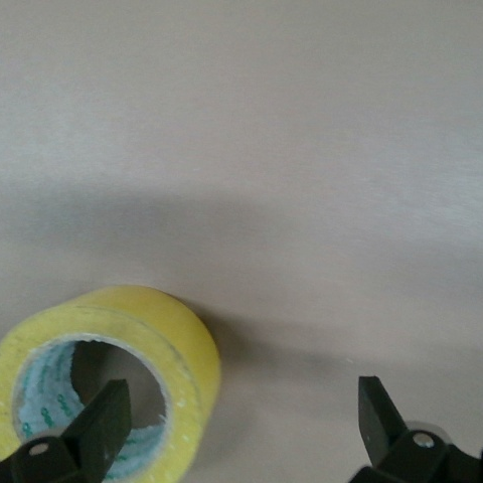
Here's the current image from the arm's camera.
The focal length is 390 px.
Camera view: the tape at pixel [29, 397] left or right of the gripper?
Answer:
left
2 cm forward along the gripper axis — would that still leave it short of the tape at pixel [29, 397]? (yes/no)
Answer:
yes
In the eye-in-hand camera, how far vertically is the tape at pixel [29, 397] from the gripper's approach line (cm)?
Answer:
down by 2.4
